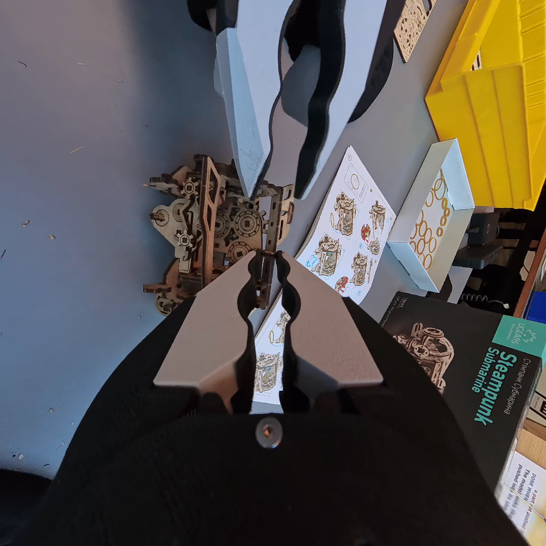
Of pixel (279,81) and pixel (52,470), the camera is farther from pixel (52,470).
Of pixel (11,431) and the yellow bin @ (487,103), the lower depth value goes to pixel (11,431).
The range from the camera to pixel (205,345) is 7.5 cm.
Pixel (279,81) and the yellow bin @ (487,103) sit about 36.4 cm from each other.
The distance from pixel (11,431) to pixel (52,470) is 4.2 cm.
